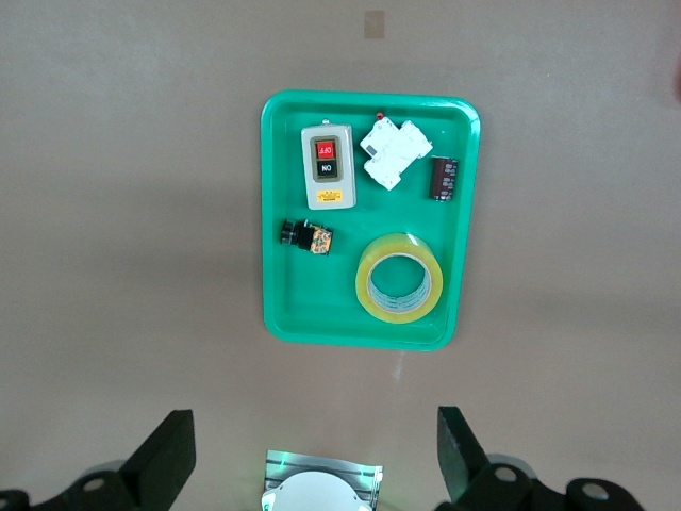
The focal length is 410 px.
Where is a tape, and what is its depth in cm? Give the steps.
Position in the image: (391, 309)
Endpoints: (399, 233), (399, 323)
Apparent size = 323 - 233 = 90 px
Physical size: about 11.7 cm
Distance from the camera = focal length * physical size / apparent size = 410 * 11.7 / 90 = 53.3 cm
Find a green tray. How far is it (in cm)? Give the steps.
Position in the image: (311, 306)
Endpoints: (357, 345), (372, 93)
Apparent size = sqrt((372 - 357)^2 + (345 - 93)^2) = 252 px
Physical size: about 33.1 cm
Distance from the camera = focal length * physical size / apparent size = 410 * 33.1 / 252 = 53.9 cm
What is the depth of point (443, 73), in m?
0.49
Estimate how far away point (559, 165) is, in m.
0.52
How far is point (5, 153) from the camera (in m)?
0.56
